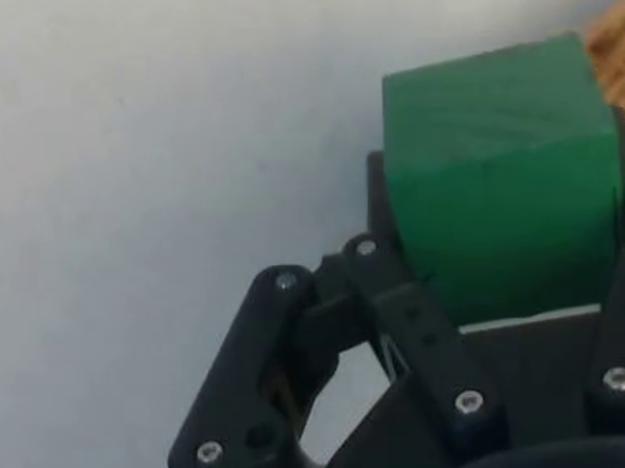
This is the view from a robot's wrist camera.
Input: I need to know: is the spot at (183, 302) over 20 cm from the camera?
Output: Yes
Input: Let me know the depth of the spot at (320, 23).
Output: 36.8 cm
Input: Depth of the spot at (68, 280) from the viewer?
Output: 42.8 cm
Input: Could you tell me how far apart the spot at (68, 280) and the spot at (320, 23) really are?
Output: 15.4 cm
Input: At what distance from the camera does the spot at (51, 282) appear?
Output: 42.9 cm
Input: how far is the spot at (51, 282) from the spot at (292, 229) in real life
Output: 10.6 cm
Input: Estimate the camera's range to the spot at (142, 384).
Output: 45.2 cm
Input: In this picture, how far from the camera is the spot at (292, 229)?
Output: 40.9 cm
